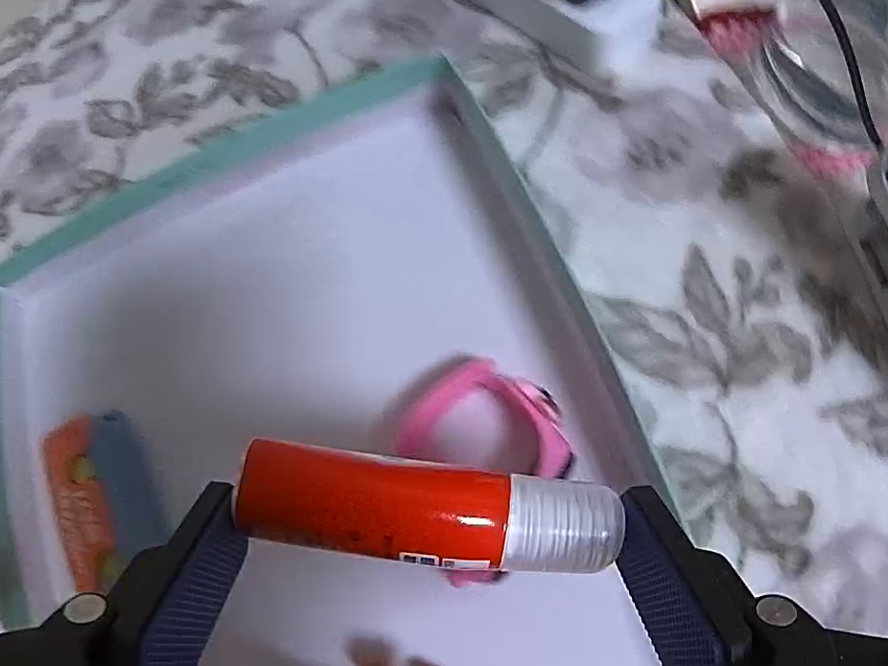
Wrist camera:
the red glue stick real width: 1.9 centimetres
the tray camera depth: 21.8 centimetres
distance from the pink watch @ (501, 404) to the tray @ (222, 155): 14.4 centimetres
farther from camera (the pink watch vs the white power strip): The white power strip
